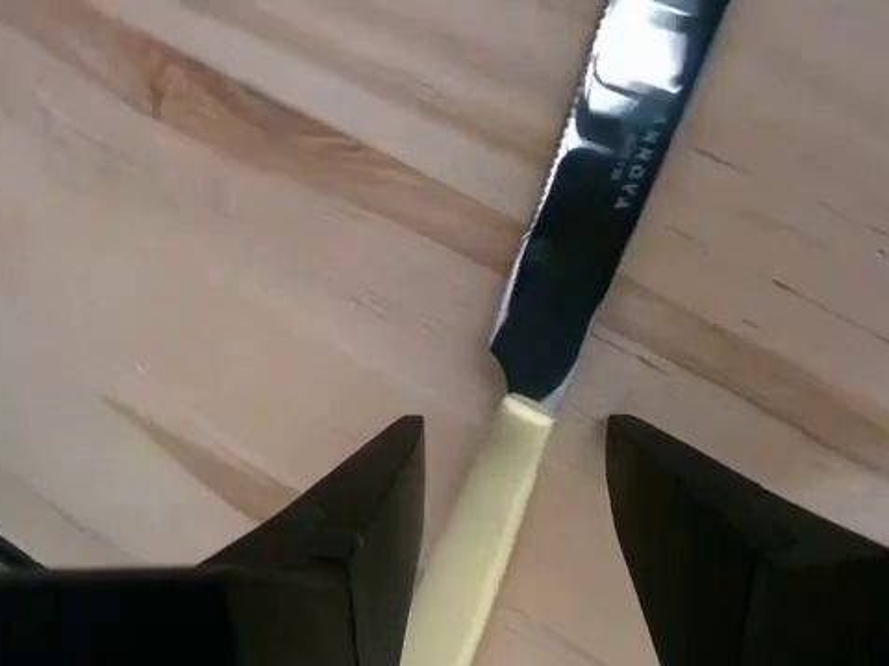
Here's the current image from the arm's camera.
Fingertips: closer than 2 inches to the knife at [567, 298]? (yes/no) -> yes
